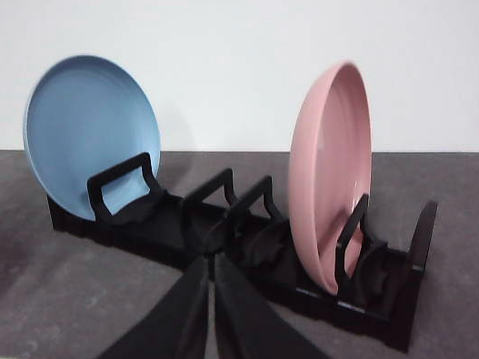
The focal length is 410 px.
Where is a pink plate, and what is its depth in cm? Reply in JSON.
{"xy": [330, 163], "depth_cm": 40.6}
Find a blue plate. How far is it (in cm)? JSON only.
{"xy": [89, 117], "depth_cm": 51.3}
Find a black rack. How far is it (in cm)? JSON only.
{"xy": [164, 227], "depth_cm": 49.7}
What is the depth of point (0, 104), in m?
0.783
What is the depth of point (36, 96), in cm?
44.1
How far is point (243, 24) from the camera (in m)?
0.681
